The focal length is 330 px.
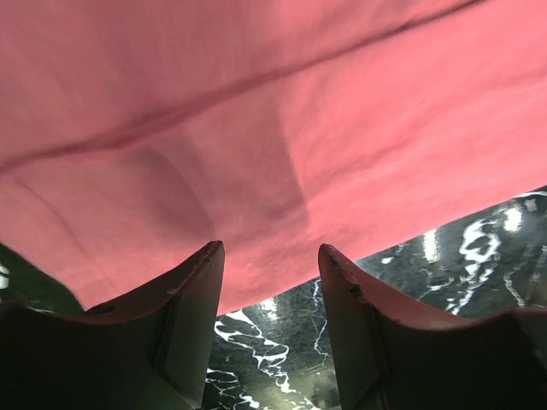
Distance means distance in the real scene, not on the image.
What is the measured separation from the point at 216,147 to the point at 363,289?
0.258 ft

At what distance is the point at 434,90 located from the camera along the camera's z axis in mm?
134

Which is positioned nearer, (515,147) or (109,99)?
(109,99)

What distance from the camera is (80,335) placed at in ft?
0.150

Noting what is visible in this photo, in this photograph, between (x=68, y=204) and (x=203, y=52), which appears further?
(x=68, y=204)

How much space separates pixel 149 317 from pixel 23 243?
0.115 meters

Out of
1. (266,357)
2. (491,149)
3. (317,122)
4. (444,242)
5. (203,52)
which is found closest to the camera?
(203,52)

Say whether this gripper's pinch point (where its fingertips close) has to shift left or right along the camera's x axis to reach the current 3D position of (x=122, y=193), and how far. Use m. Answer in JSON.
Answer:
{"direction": "left", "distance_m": 0.061}

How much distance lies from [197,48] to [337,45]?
49 millimetres

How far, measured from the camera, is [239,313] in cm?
20.6

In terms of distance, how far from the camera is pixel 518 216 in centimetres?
20.0

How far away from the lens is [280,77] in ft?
0.396

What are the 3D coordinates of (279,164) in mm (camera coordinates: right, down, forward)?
(2, -19, 142)

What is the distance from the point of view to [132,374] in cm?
6.1

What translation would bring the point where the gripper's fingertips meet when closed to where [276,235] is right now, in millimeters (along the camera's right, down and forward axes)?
(3, -6, 19)

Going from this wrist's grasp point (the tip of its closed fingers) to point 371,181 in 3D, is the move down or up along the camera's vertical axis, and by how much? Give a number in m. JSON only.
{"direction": "up", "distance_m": 0.032}

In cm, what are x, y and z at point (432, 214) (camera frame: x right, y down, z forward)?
(8.6, 0.4, 18.0)

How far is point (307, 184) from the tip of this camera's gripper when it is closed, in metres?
0.034

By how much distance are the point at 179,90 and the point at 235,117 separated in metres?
0.022

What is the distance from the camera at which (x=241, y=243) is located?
16.7cm

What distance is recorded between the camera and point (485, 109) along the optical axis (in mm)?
144

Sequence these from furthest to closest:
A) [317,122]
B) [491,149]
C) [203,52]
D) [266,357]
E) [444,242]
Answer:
[266,357], [444,242], [491,149], [317,122], [203,52]

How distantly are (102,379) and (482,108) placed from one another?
0.165 meters

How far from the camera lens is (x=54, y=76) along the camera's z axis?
0.356 ft

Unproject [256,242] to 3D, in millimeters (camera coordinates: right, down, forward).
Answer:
(-9, 17, 169)

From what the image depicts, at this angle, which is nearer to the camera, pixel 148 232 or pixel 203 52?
pixel 203 52

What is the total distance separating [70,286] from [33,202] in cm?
5.3
